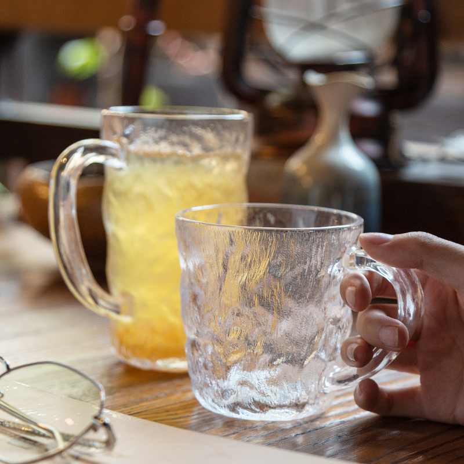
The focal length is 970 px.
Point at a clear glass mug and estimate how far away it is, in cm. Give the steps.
Pixel: (146, 216)
Edge pixels: (113, 345), (176, 109)
Size in the image = sqrt((176 - 113)^2 + (345 - 109)^2) = 244 px
Real size: about 13.6 cm
Depth = focal length * real size / size in the image = 970 * 13.6 / 244 = 54.1 cm
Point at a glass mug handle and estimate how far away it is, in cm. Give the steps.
Pixel: (71, 225)
Edge pixels: (71, 145), (93, 311)
Size in the image = sqrt((93 - 71)^2 + (311 - 145)^2) = 167 px
Real size: about 9.1 cm
Depth = focal length * real size / size in the image = 970 * 9.1 / 167 = 52.9 cm
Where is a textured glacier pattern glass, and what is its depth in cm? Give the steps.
Pixel: (263, 306)
Edge pixels: (260, 417), (268, 207)
Size in the image = sqrt((268 - 260)^2 + (417 - 207)^2) = 210 px
Real size: about 9.9 cm
Depth = focal length * real size / size in the image = 970 * 9.9 / 210 = 45.7 cm
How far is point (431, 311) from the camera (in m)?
0.494
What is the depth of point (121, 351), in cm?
55.0
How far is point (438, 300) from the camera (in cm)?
49.2
